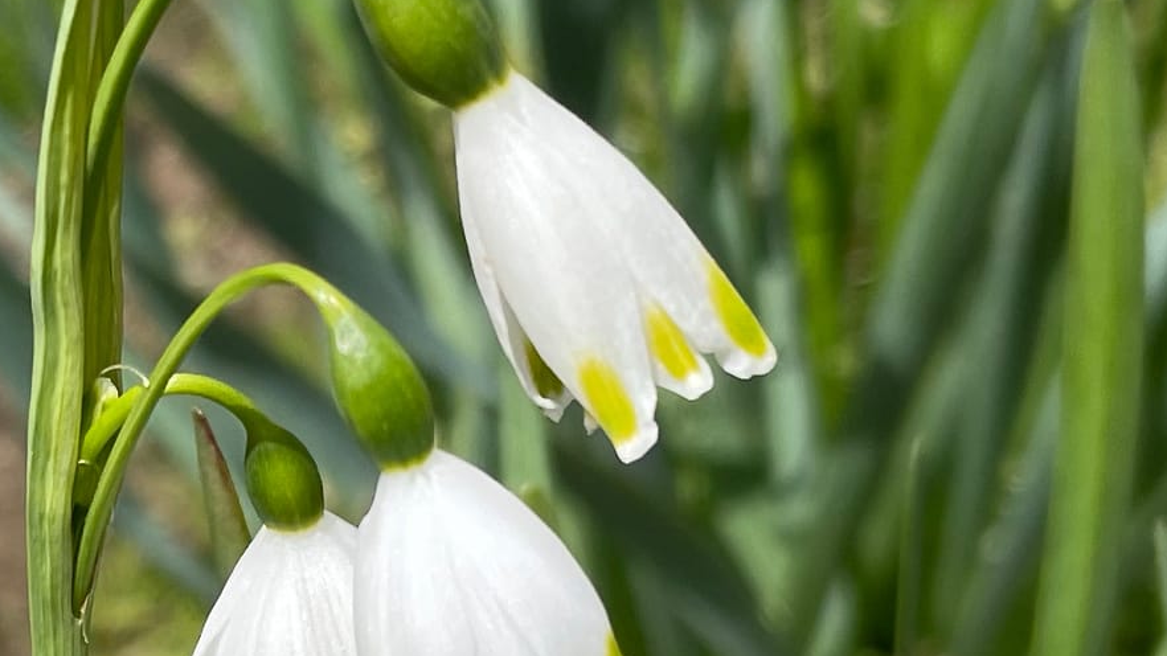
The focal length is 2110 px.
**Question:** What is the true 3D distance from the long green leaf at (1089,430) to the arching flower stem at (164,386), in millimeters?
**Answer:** 81 millimeters

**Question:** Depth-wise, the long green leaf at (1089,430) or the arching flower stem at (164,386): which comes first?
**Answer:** It's the arching flower stem.

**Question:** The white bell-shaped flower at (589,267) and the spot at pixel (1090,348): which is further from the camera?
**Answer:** the spot at pixel (1090,348)

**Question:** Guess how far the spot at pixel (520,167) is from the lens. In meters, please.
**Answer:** It's roughly 0.110 meters from the lens.

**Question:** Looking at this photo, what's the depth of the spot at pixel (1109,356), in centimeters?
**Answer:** I'd estimate 16.0 centimeters.

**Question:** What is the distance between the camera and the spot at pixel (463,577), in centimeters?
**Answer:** 11.1 centimeters from the camera.

